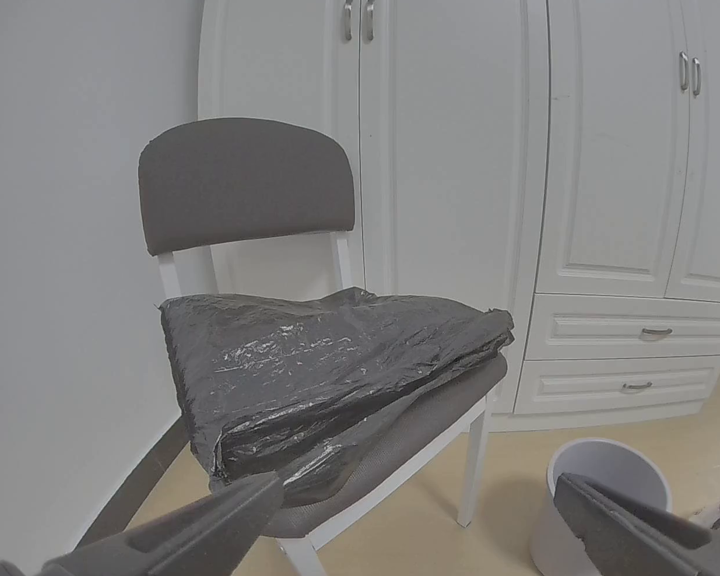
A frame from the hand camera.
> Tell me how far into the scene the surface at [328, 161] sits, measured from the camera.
58.6 centimeters
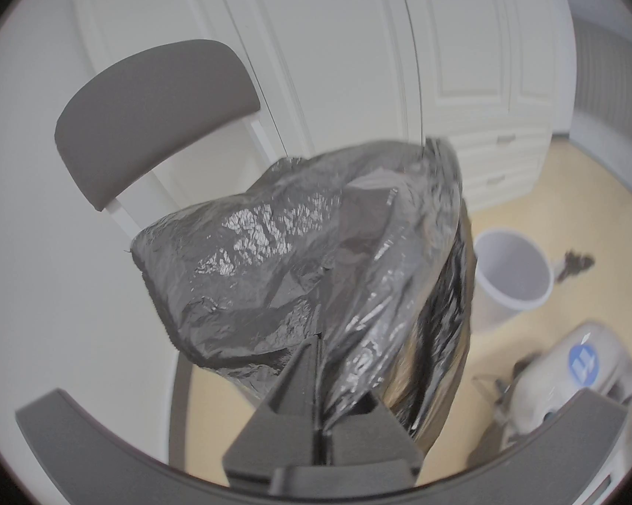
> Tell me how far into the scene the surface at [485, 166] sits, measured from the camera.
54.4 centimeters
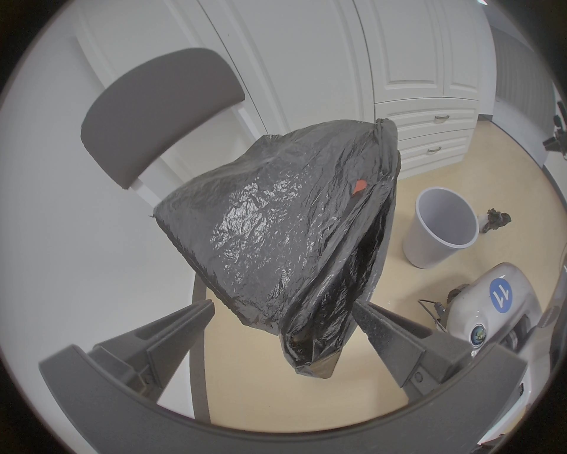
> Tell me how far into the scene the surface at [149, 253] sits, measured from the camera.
51.1 centimeters
